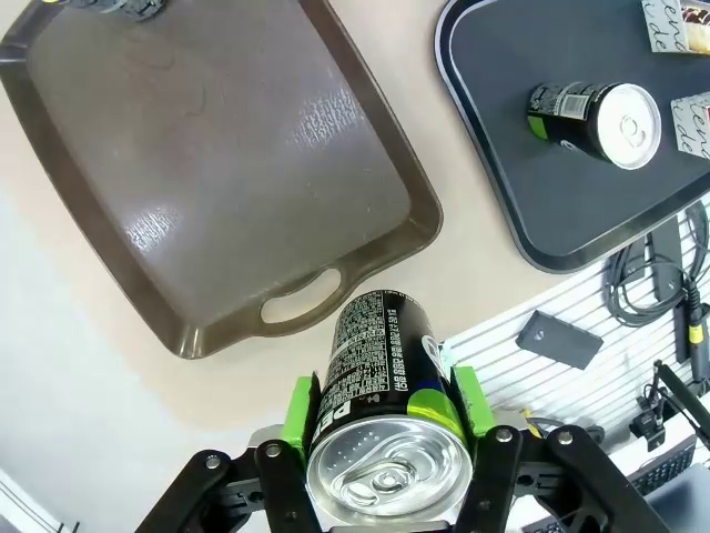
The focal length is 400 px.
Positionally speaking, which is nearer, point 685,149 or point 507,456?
point 507,456

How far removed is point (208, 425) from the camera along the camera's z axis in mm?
446

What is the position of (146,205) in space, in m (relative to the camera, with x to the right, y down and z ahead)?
(-0.186, -0.059, 0.325)

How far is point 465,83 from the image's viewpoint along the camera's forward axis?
11.24 inches

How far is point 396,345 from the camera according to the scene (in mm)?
147

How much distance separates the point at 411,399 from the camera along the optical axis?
0.114 meters

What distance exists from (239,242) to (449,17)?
257 mm

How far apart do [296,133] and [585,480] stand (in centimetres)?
29.3

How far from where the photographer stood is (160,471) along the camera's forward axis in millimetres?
500

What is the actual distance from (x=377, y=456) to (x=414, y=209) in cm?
24.6

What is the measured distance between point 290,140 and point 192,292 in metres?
0.171

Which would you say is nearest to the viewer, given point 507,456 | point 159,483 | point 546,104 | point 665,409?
point 507,456

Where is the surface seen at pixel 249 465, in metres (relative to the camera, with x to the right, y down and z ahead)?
(-0.030, 0.055, 0.103)

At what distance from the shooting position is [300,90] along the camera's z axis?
287 millimetres

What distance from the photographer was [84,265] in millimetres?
354

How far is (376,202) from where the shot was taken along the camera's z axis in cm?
32.6

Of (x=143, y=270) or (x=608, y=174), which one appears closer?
(x=608, y=174)

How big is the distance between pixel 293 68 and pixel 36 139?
9.90 inches

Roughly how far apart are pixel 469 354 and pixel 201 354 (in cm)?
39.4

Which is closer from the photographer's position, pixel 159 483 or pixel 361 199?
pixel 361 199

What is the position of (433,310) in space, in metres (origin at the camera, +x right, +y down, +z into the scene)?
(0.074, 0.036, 0.374)

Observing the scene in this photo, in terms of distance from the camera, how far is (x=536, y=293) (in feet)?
1.200

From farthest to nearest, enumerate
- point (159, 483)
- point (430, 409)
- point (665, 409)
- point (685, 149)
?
point (665, 409)
point (159, 483)
point (685, 149)
point (430, 409)
